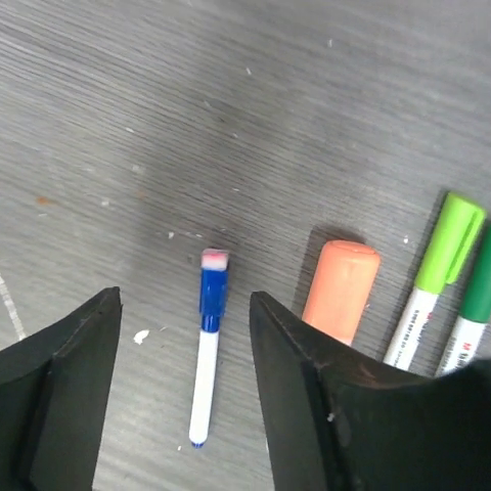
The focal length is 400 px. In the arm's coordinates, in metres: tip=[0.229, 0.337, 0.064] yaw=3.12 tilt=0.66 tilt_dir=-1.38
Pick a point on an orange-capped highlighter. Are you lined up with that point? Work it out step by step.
Orange-capped highlighter: pixel (349, 265)
Going straight down, the gripper lands at: (197, 273)
Gap right in the image ≈ 0.064 m
Gap up in the image ≈ 0.007 m
Image right, in the arm's axes = (cos(yaw), sin(yaw)) = (cos(3.12), sin(3.12)) = (-1.000, 0.022)
Image up, in the arm's axes = (-sin(yaw), cos(yaw)) = (-0.022, -1.000)
Move = gap right * image right + gap up * image up = 0.064 * (-1.000, 0.022) + 0.007 * (-0.022, -1.000) = (-0.064, -0.006) m
Goal = tip + move = (0.229, 0.337) + (-0.064, -0.006) = (0.165, 0.331) m
Distance to move = sqrt((-0.064)^2 + (-0.006)^2) = 0.064 m
Lined up (within 0.02 m)? 0.064 >= 0.02, so no
